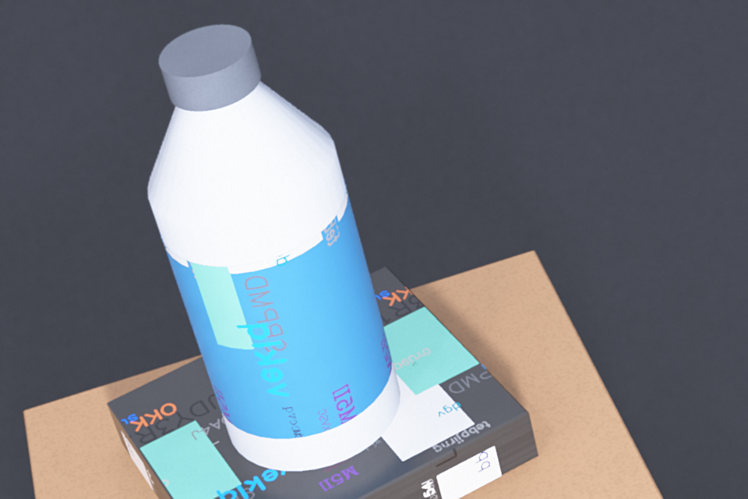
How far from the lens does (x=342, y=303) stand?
68.6cm

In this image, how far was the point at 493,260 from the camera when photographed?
43.39 inches

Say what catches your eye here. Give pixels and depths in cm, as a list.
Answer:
- bottle (269, 261): 66.3 cm

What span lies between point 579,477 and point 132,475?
0.169 meters

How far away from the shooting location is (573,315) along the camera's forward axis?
105.2 cm

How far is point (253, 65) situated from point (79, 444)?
205mm

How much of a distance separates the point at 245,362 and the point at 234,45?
0.109 meters

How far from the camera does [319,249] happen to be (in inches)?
26.37

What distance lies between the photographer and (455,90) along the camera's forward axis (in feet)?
4.076

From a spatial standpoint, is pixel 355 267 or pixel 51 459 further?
pixel 51 459

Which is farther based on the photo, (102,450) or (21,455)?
(21,455)

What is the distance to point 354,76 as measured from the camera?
4.197 feet

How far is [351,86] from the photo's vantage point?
1.270 m

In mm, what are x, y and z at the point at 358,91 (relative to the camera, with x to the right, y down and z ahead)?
(-9, -96, 1264)

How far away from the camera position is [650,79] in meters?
1.207

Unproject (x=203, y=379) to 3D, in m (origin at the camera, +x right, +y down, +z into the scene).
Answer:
(-0.063, 0.048, 0.768)

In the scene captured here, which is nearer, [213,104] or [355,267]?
[213,104]
